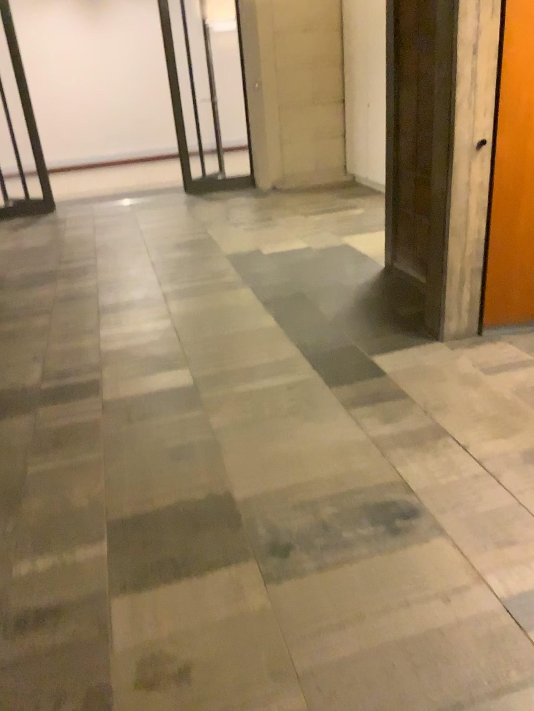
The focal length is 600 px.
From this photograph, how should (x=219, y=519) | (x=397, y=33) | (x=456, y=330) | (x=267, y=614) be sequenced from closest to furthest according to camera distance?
(x=267, y=614) < (x=219, y=519) < (x=456, y=330) < (x=397, y=33)

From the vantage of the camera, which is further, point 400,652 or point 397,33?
point 397,33

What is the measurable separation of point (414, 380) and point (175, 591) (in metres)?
1.54

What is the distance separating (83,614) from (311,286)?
2.76m

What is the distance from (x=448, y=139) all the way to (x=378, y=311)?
46.0 inches

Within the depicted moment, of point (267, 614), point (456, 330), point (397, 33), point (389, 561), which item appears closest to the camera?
point (267, 614)

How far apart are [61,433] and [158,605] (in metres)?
1.14

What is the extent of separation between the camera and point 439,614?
1.63 metres

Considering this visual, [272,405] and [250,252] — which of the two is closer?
[272,405]

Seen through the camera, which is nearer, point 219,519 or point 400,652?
point 400,652

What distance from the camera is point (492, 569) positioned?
1.75 metres

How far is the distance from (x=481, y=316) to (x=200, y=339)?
154 centimetres

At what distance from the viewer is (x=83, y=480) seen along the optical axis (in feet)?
7.49

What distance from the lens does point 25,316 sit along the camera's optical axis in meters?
4.02

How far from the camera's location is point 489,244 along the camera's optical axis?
296 centimetres

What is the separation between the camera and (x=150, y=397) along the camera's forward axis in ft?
9.45

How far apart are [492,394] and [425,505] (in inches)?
33.2

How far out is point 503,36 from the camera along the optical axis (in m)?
2.65

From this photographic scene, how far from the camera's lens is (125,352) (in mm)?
3381

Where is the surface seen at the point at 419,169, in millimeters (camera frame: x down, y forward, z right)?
(-1100, 3670, 950)

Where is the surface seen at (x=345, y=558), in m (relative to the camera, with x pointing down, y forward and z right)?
(0.65, 1.83, 0.24)

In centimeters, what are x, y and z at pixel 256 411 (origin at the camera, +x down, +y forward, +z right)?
(28, 265, -4)

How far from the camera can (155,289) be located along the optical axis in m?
4.24
